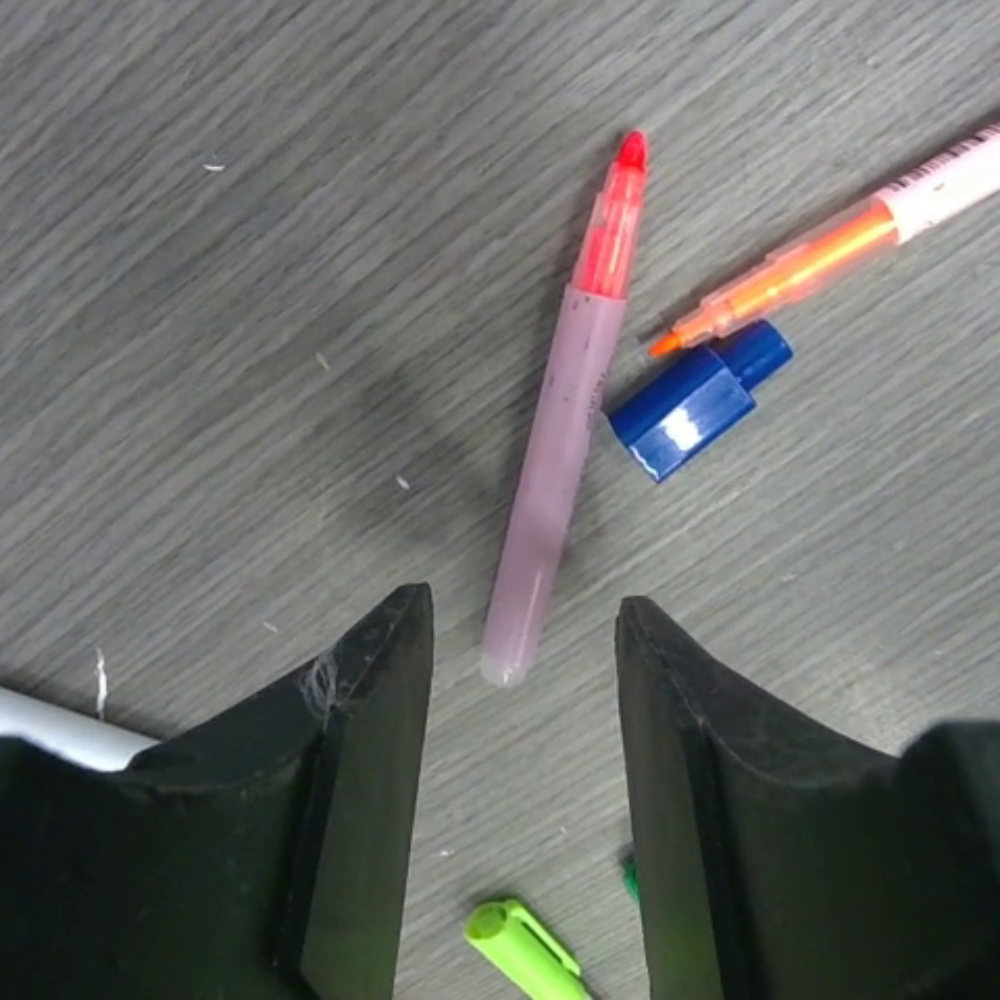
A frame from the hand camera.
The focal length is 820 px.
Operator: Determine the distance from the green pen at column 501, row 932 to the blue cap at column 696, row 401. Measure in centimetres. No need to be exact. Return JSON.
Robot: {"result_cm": 14}
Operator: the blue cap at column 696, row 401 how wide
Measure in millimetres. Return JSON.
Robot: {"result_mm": 15}
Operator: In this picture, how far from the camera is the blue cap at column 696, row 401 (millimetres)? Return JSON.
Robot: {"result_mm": 143}
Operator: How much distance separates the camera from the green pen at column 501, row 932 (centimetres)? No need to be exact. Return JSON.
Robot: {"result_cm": 20}
